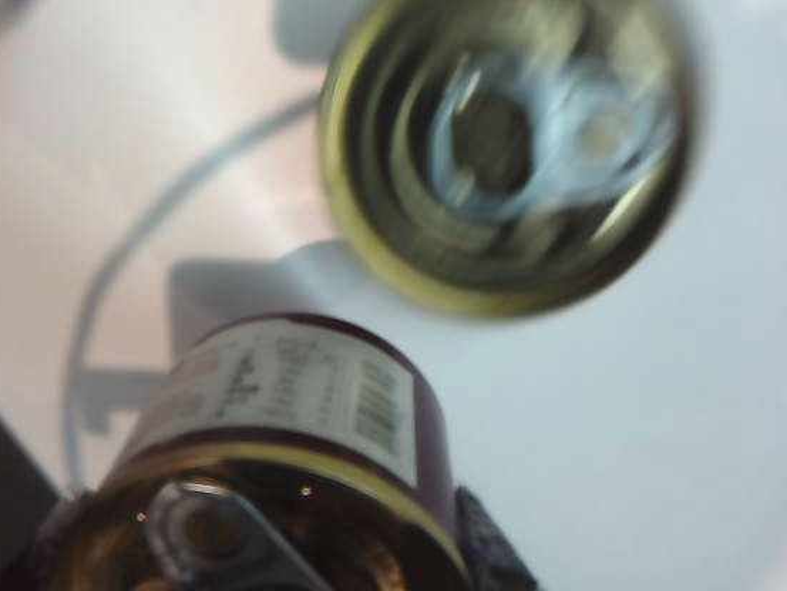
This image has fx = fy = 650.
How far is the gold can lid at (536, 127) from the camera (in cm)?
9.6
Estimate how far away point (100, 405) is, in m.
0.165
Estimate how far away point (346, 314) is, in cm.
14.9
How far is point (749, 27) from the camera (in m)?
0.119
